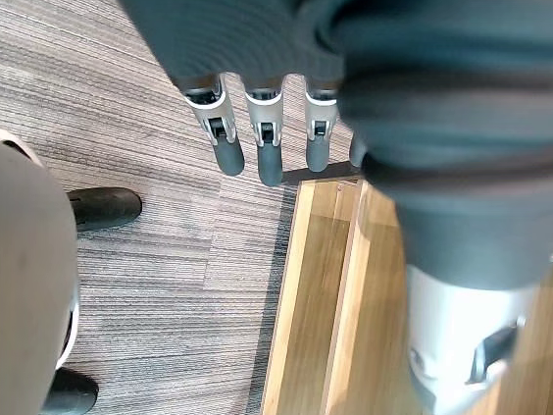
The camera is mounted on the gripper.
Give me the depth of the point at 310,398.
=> Approximately 561 mm.
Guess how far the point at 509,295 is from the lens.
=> The point at 509,295 sits about 81 mm away.
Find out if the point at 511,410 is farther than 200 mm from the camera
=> yes
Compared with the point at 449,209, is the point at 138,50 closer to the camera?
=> no
